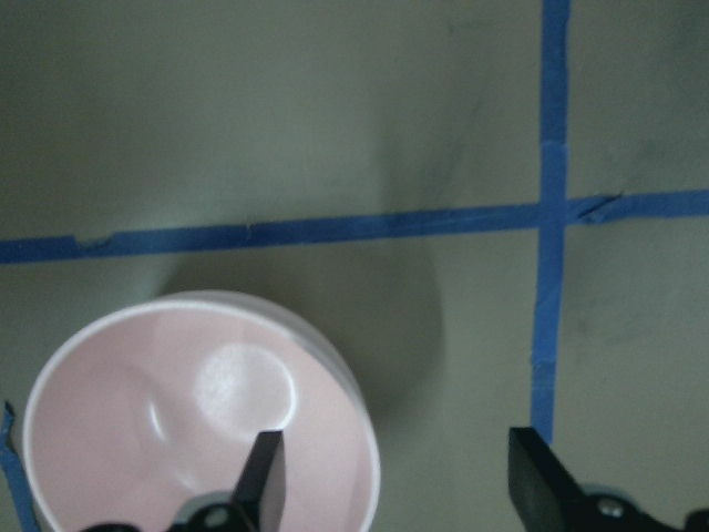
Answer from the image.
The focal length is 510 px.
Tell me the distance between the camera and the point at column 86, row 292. 8 inches
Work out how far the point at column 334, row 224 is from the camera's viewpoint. 8 inches
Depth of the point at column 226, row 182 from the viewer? 8 inches
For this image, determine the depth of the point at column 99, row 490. 7 inches
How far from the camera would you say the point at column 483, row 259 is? 8 inches
